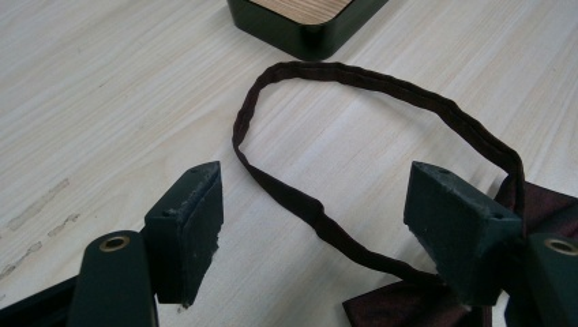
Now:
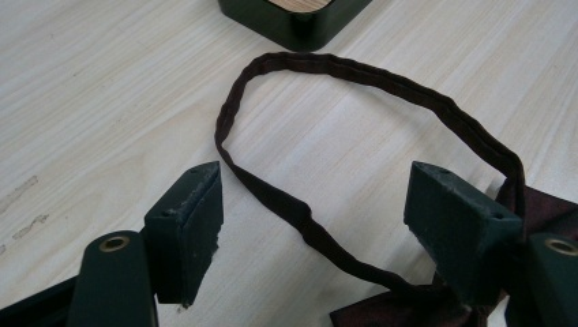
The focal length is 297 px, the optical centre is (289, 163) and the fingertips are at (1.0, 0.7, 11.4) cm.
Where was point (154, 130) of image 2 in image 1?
[175, 135]
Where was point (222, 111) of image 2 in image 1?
[238, 116]
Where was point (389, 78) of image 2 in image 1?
[394, 83]
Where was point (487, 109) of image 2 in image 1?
[489, 112]
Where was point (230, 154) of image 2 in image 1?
[246, 156]
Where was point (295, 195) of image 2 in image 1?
[308, 193]
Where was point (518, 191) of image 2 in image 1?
[518, 186]
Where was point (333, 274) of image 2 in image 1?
[346, 266]
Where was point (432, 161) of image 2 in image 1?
[435, 161]
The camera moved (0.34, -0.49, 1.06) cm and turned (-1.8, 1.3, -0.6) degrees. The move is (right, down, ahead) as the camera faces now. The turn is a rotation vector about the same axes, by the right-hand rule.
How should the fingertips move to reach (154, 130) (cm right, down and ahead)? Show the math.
Same point in image 1: (175, 135)
Lens distortion: small
Without the rotation = (175, 135) rotated by (1.8, -1.3, 0.6) degrees = (167, 124)
Disparity in x = 167 - 154 = 13 px
Pixels from centre = 167 - 289 = -122 px
Depth = (focal length * move right - pixels from centre * move ahead) / disparity = (297 * 0.34 - (-122) * 1.06) / 13 = (100.98 - (-129.32)) / 13 = 230.3 / 13 = 17.7 cm
Right of the camera = (x - centre x) * depth / focal length = (154 - 289) * 17.7 / 297 = -8.0 cm
Down from the camera = (y - centre y) * depth / focal length = (130 - 163) * 17.7 / 297 = -2.0 cm
Offset = (right, down, depth) - fingertips = (-8.0, -2.0, 17.7) - (1.0, 0.7, 11.4) = (-9.0, -2.7, 6.3) cm
Is that point where the fingertips would close? no
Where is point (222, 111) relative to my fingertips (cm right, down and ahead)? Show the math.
Same point in image 1: (238, 116)
Lens distortion: small
Without the rotation = (238, 116) rotated by (1.8, -1.3, 0.6) degrees = (231, 106)
Disparity in x = 231 - 222 = 9 px, too small to triangulate
Depth ≈ 17.2 cm
Right of the camera = (x - centre x) * depth / focal length = (222 - 289) * 17.2 / 297 = -3.9 cm
Down from the camera = (y - centre y) * depth / focal length = (111 - 163) * 17.2 / 297 = -3.0 cm
Offset = (right, down, depth) - fingertips = (-3.9, -3.0, 17.2) - (1.0, 0.7, 11.4) = (-4.9, -3.7, 5.8) cm
Is that point where the fingertips would close? no
